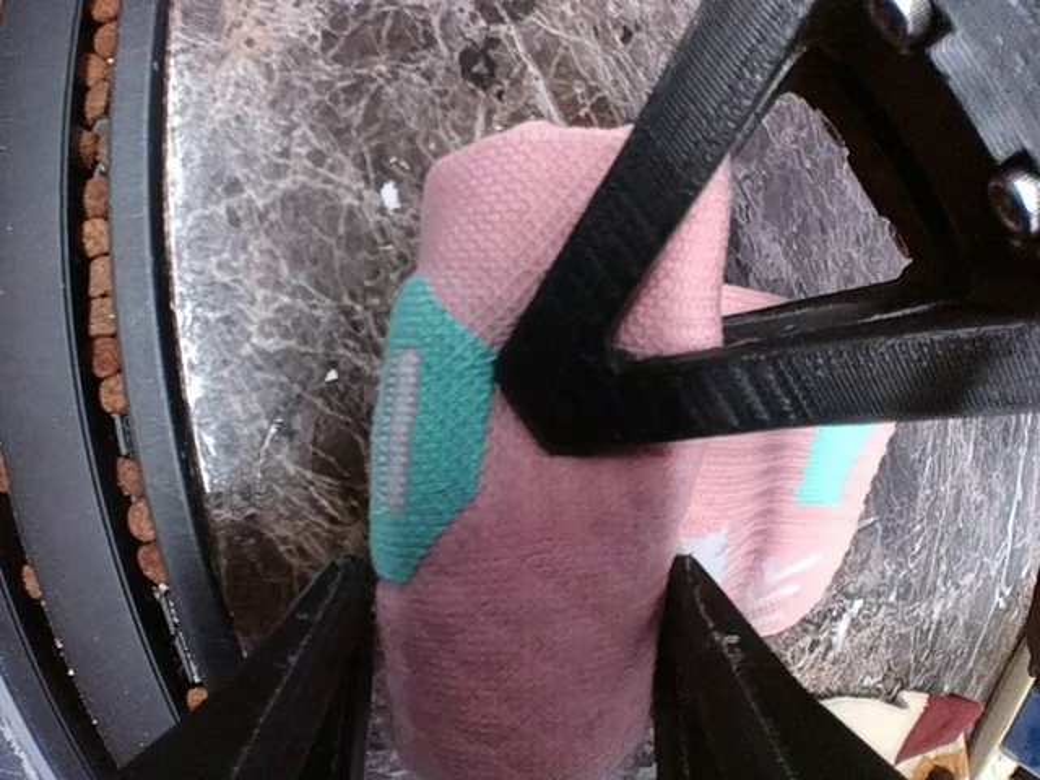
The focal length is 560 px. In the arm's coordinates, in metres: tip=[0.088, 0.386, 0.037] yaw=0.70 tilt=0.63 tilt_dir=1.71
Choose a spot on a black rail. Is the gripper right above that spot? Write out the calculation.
Black rail: at (82, 407)
Where the gripper would land: (511, 589)
Offset right in the picture ≈ -0.072 m
Offset up in the picture ≈ 0.026 m
Picture right, in the arm's axes = (cos(yaw), sin(yaw)) = (cos(0.70), sin(0.70)) = (0.765, 0.644)
Picture up, in the arm's axes = (-sin(yaw), cos(yaw)) = (-0.644, 0.765)
Move = offset right × picture right + offset up × picture up = -0.072 × (0.765, 0.644) + 0.026 × (-0.644, 0.765) = (-0.072, -0.026) m
Goal = tip + move = (0.088, 0.386) + (-0.072, -0.026) = (0.016, 0.360) m
Length of the move = √((-0.072)² + (-0.026)²) = 0.077 m
Lined up (within 0.02 m)? 0.077 ≥ 0.02, so no
